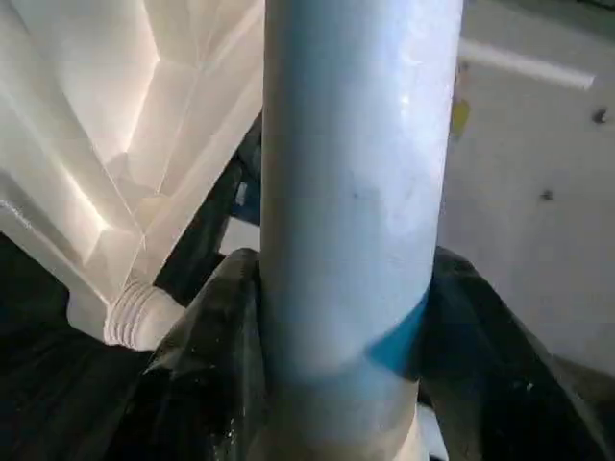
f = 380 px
Tell me the distance between the camera and point [358, 50]. Roughly is fine.
Answer: approx. 66 mm
Any idea how far point [358, 50] is from point [336, 378]? Roughly is fine.
Answer: approx. 64 mm
Work out how far point [380, 233] is from point [398, 24]. Roughly is fine.
Answer: approx. 37 mm
How far is point [377, 247] from me, looking through this camera? Roughly is fine.
Answer: approx. 73 mm
What's the z-distance of point [282, 305] from the camera? Roughly is fine.
Answer: approx. 80 mm
Depth estimate for point [380, 233], please. Roughly is fine.
Answer: approx. 73 mm
What's the depth to point [336, 378]? Roughly is fine.
Answer: approx. 79 mm
